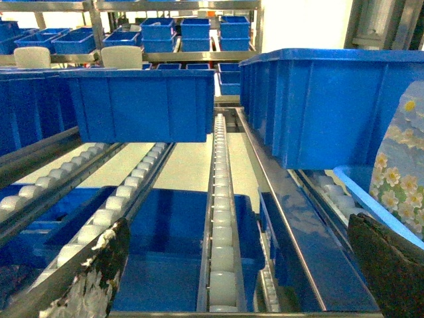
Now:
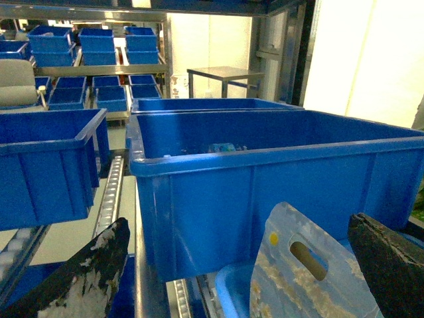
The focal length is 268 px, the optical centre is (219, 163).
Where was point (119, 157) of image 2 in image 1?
[221, 115]
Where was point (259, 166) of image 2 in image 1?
[390, 65]
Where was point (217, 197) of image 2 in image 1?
[346, 91]
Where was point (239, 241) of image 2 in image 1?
[358, 141]
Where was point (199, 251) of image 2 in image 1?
[321, 143]
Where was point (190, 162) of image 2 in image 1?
[331, 51]
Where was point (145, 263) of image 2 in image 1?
[268, 157]
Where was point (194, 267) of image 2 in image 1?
[315, 158]
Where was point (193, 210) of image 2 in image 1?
[324, 100]
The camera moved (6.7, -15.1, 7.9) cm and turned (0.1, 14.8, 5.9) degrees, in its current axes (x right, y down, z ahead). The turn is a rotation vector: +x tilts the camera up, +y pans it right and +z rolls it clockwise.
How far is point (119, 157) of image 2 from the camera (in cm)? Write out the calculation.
Match in image 1: (221, 115)
Lens distortion: small
With the camera's turn undone = (221, 115) rotated by (-0.1, -14.8, -5.9) degrees = (145, 118)
Parallax in y = 118 − 157 = -39 px
Pixels from centre = 118 − 163 = -45 px
Depth = (focal length × move down − pixels from centre × move ahead) / parallax = (268 × (-15.1) − (-45) × 7.9) / (-39) = (-4046.8 − (-355.5)) / (-39) = -3691.3 / (-39) = 94.6 cm
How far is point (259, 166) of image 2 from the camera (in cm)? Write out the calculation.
Match in image 1: (390, 65)
Lens distortion: small
With the camera's turn undone = (390, 65) rotated by (-0.1, -14.8, -5.9) degrees = (296, 65)
Parallax in y = 65 − 166 = -101 px
Pixels from centre = 65 − 163 = -98 px
Depth = (focal length × move down − pixels from centre × move ahead) / parallax = (268 × (-15.1) − (-98) × 7.9) / (-101) = (-4046.8 − (-774.2)) / (-101) = -3272.6 / (-101) = 32.4 cm
